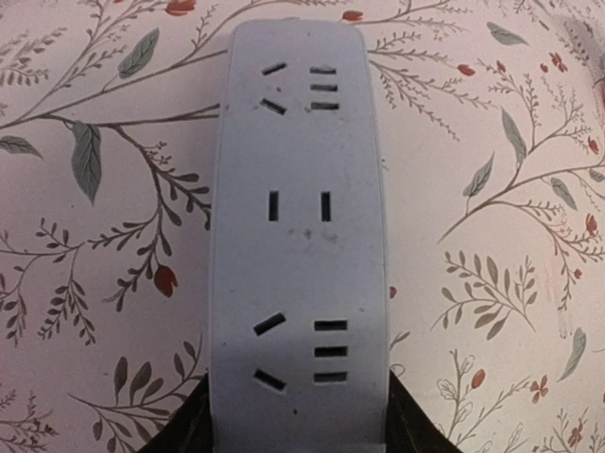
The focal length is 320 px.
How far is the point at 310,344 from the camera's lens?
70mm

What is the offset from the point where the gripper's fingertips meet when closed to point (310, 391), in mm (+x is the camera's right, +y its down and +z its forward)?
(2, -13, -26)

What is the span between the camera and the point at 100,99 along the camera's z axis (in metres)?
0.116

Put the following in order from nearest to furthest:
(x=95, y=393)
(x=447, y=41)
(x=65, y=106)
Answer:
(x=95, y=393) → (x=65, y=106) → (x=447, y=41)

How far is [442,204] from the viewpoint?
0.379 ft

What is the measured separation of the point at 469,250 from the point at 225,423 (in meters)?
0.102

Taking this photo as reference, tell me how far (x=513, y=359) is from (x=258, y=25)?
0.514ft

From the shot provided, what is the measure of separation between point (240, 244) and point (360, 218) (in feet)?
0.095

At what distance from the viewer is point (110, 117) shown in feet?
0.374

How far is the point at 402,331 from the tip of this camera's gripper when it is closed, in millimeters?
39

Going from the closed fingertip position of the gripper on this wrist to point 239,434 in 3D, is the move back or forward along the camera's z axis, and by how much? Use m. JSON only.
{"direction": "back", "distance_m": 0.028}

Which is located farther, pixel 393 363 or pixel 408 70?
pixel 408 70

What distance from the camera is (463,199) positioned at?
0.117 m

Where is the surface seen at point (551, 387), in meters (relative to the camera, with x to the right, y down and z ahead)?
(0.114, 0.075, 0.102)

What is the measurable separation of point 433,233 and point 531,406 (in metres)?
0.093

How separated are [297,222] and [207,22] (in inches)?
4.56

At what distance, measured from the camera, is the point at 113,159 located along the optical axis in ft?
0.362

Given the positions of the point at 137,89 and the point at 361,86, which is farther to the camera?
the point at 137,89

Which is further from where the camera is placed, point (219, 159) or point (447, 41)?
point (447, 41)

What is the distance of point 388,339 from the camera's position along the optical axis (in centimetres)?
7.2

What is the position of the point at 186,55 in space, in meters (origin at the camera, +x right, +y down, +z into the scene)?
(-0.049, -0.073, 0.123)

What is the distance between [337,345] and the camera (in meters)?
0.070

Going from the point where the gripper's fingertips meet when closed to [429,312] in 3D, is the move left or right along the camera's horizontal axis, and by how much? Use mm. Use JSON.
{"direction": "right", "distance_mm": 46}

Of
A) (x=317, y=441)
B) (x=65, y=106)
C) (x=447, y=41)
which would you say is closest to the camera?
(x=317, y=441)

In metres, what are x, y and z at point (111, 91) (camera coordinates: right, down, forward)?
(-0.082, -0.058, 0.117)

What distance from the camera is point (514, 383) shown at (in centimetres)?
10.2

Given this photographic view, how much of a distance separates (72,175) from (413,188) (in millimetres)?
135
